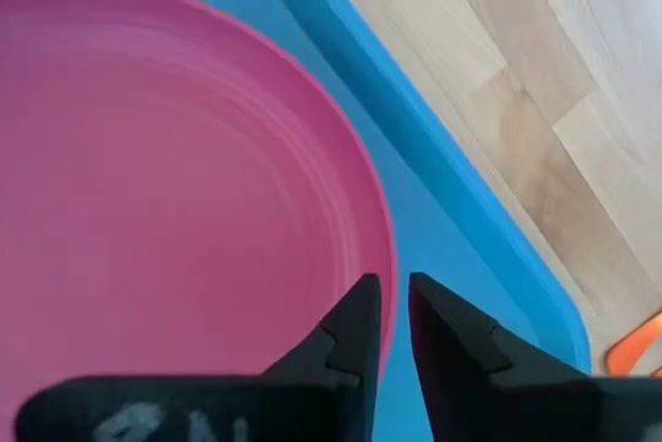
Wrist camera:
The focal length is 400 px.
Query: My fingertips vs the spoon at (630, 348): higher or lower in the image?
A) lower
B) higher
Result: B
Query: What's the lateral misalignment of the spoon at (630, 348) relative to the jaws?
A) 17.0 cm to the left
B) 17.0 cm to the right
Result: B
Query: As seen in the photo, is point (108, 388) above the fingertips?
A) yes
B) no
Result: B
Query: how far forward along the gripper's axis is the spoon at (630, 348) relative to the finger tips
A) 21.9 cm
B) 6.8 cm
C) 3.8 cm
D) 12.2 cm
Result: D
